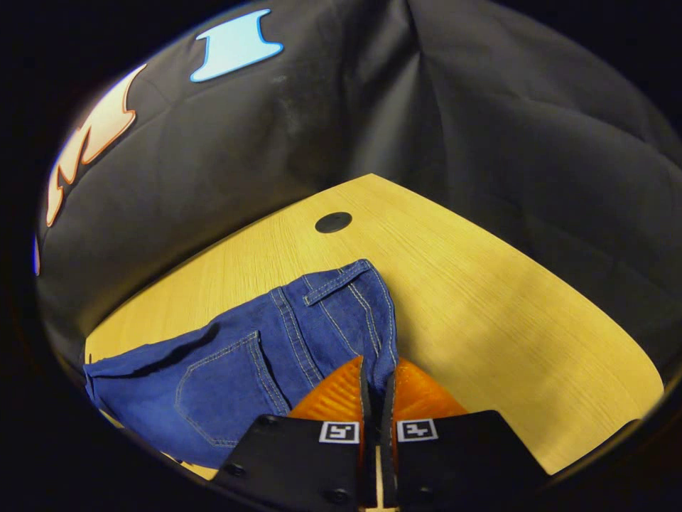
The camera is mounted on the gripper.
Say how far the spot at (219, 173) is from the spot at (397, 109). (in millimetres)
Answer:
351 mm
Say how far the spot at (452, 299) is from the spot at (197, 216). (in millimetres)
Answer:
394 mm
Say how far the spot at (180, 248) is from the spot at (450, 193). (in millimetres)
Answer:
620 mm
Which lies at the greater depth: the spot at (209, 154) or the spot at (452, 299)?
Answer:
the spot at (209, 154)
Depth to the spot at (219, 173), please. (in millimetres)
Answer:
300 mm
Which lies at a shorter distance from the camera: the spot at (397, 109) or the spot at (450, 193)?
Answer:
the spot at (397, 109)
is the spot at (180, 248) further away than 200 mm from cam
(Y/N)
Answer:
Y
